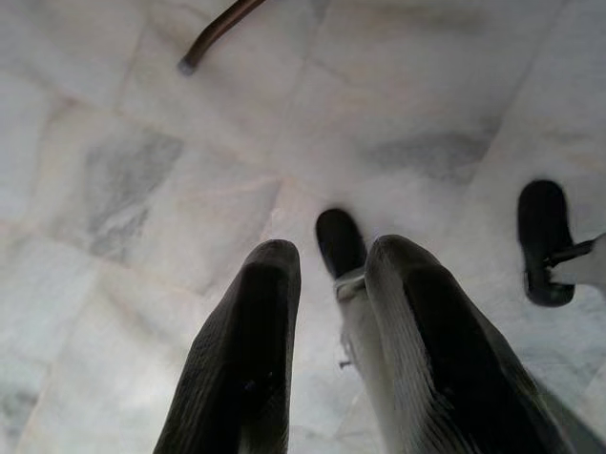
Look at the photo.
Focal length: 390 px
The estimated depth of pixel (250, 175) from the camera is 66.7 cm.
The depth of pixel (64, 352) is 73.8 cm.
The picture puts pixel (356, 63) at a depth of 63.4 cm.
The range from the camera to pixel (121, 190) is 69.6 cm.
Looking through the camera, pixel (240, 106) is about 65.8 cm away.
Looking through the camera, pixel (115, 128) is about 68.8 cm away.
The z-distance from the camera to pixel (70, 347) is 73.6 cm.
